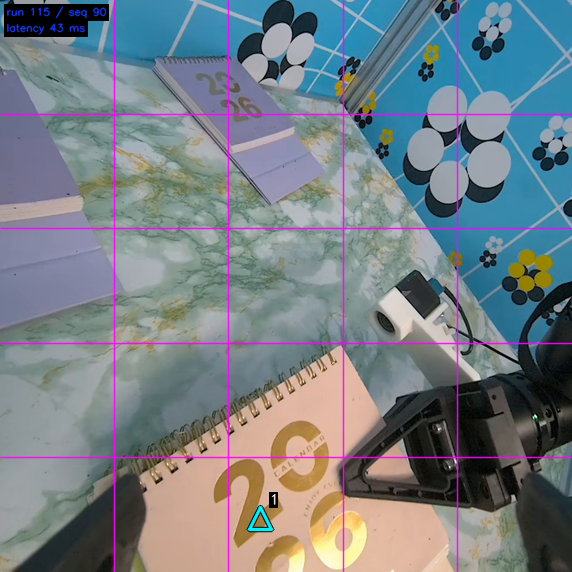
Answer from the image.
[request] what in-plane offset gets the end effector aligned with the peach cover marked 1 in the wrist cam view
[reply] left 3 cm / down 12 cm
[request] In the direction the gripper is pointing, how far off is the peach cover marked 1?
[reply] approximately 7 cm
